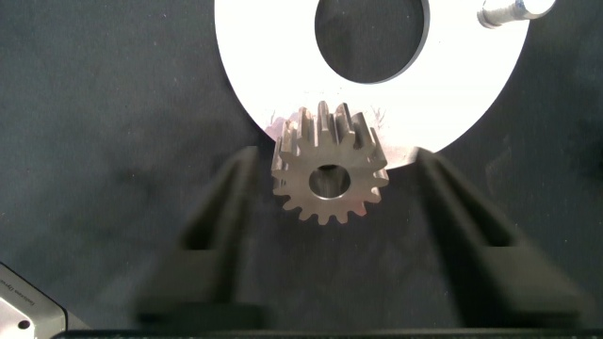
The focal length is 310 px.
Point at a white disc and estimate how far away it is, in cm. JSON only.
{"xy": [421, 107], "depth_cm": 14.5}
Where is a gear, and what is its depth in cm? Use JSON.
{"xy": [330, 161], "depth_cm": 10.7}
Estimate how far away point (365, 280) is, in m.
0.19
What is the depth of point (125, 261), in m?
0.19
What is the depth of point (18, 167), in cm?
16.5
